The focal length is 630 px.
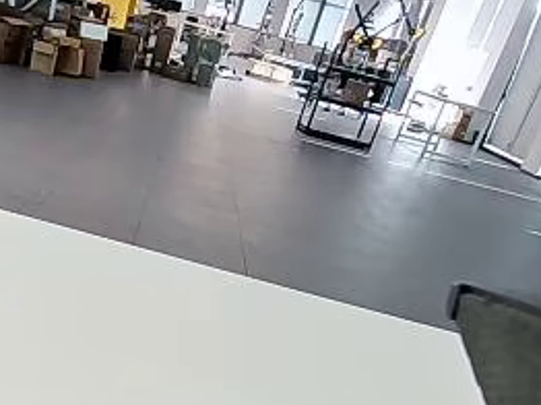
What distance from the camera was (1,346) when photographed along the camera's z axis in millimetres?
290

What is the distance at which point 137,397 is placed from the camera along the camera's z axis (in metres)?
0.29

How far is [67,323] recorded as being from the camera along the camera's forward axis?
13.03 inches

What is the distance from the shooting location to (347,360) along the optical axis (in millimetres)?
400
